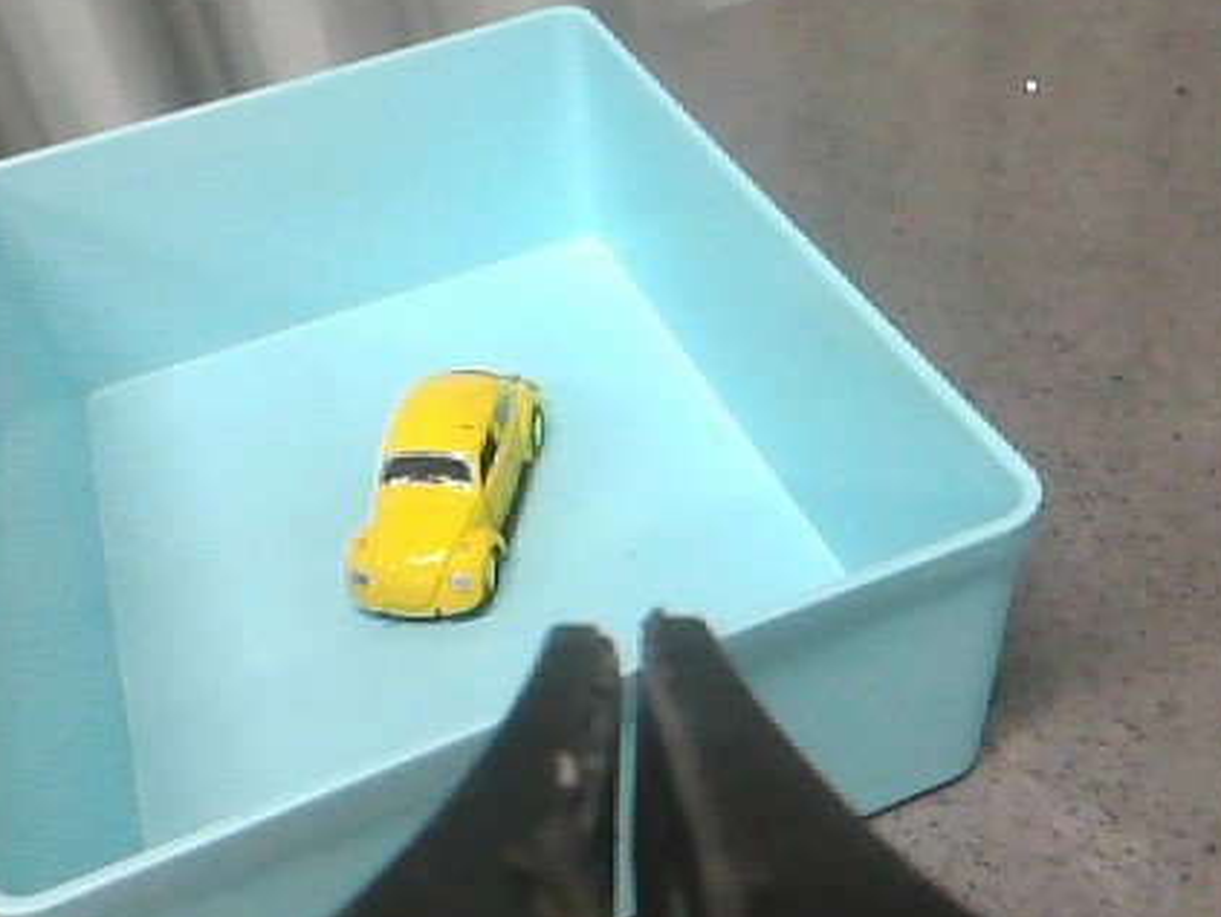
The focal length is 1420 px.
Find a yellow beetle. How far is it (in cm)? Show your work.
Position in the image: (461, 444)
Endpoints: (407, 616), (485, 370)
Span in pixels = √((485 - 407)² + (616 - 370)²) = 258 px
Physical span ≈ 8.7 cm
Distance from the camera = focal length × physical span / span in pixels = 1420 × 8.7 / 258 = 47.9 cm
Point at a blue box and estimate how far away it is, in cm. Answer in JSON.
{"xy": [203, 293], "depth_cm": 54.8}
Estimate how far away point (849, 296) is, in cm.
38.7
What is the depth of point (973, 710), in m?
0.365
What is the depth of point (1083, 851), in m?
0.369
